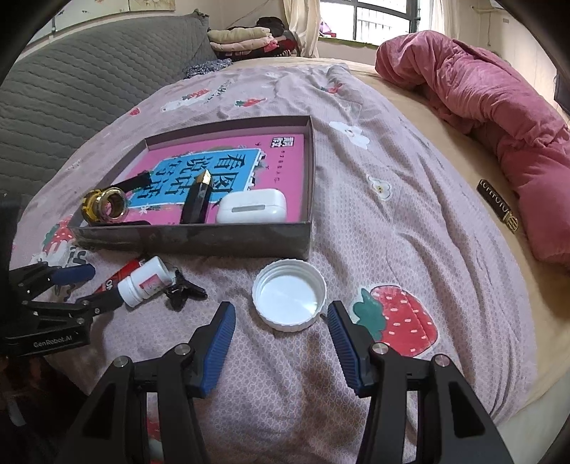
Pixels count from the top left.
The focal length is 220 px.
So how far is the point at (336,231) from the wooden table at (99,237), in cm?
Wooden table not visible.
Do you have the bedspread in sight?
Yes.
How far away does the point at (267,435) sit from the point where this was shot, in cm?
9.1
